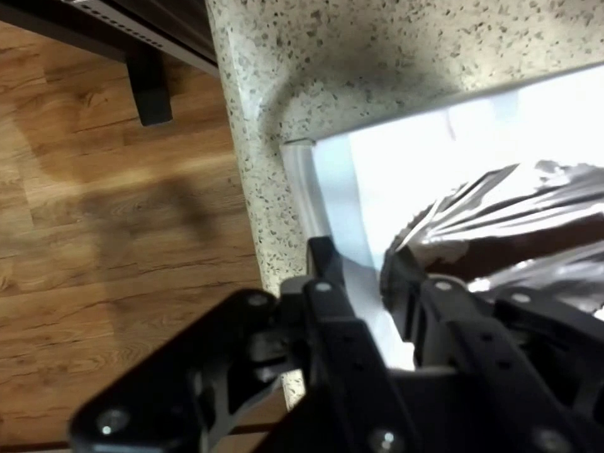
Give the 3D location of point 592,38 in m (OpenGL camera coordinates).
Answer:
(0.167, 0.109, -0.277)

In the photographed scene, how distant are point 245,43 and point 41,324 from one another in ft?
4.33

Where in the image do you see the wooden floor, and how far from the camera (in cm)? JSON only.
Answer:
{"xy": [60, 251], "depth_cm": 126.9}

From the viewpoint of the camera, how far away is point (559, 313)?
0.12 m

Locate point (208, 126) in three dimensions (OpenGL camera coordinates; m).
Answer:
(-0.239, 0.256, -1.165)

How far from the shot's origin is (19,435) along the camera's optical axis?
1399mm

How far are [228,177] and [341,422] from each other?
3.738 feet

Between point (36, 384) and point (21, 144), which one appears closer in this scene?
point (21, 144)

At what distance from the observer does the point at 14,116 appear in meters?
1.21

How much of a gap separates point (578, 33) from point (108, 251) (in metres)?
1.21

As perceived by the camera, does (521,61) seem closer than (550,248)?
No

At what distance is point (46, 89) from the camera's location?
1.19 meters

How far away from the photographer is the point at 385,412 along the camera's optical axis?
0.248 ft

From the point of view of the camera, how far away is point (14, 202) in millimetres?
1254

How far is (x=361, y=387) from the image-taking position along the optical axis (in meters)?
0.08

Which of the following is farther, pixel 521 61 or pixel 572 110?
pixel 521 61

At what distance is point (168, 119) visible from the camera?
109.7 cm

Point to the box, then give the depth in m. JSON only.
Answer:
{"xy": [406, 164], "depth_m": 0.165}

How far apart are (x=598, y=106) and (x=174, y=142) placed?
1119 mm
